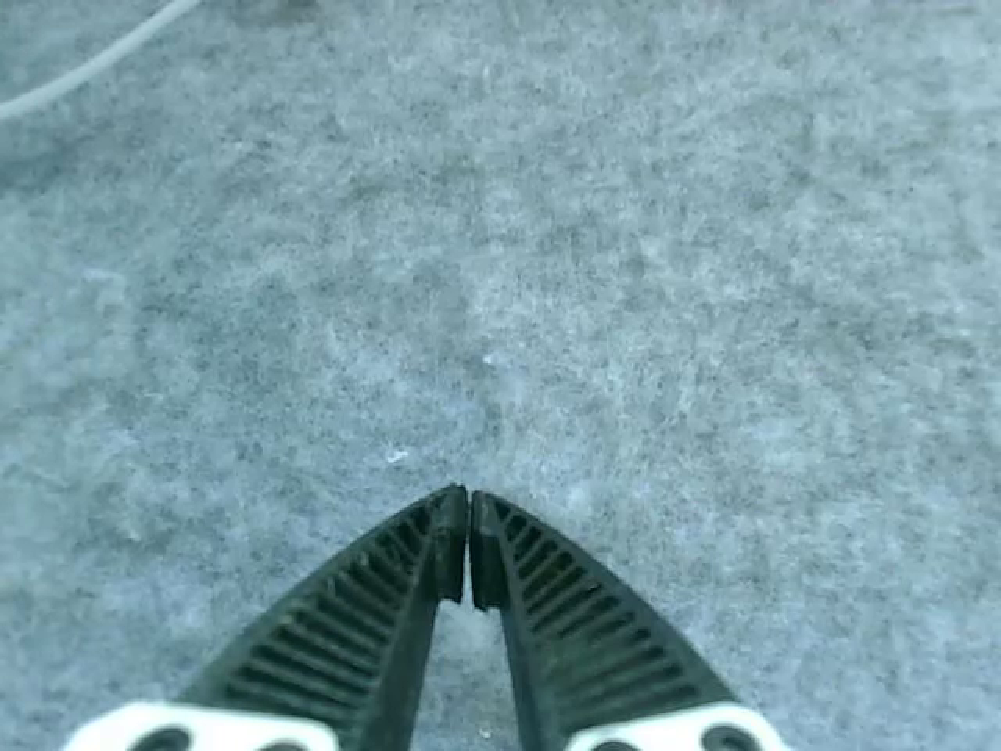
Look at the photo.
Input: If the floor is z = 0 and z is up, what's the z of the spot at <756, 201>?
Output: 0.0 centimeters
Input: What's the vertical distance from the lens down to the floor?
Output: 14.9 centimeters
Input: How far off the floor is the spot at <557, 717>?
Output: 6.4 centimeters
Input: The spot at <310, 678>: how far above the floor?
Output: 6.2 centimeters
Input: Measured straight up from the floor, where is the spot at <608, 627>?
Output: 5.1 centimeters
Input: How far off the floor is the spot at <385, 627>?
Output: 5.1 centimeters
